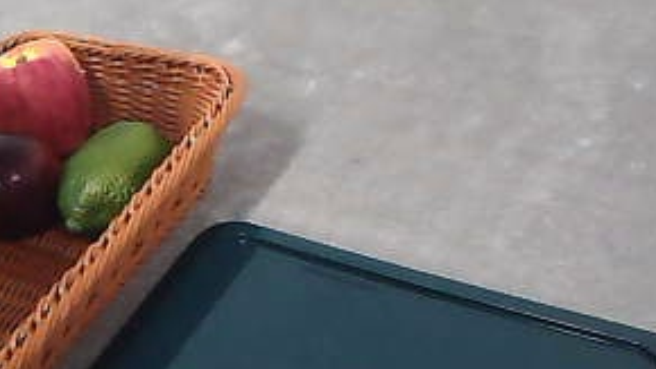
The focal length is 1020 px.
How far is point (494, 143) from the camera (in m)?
0.60
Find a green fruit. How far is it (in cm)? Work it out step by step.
Pixel: (111, 166)
Opposite edges: (64, 215), (152, 127)
Size in pixels = sqrt((152 - 64)**2 + (215 - 127)**2) = 124 px
Real size ~ 7.2 cm
Depth = focal length * real size / size in pixels = 1020 * 7.2 / 124 = 59.2 cm
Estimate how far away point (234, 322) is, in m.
0.54
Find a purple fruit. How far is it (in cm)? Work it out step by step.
Pixel: (12, 170)
Opposite edges: (10, 136), (10, 238)
Size in pixels = 238 - 136 = 102 px
Real size ~ 5.9 cm
Depth = focal length * real size / size in pixels = 1020 * 5.9 / 102 = 59.0 cm
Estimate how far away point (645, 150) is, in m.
0.57
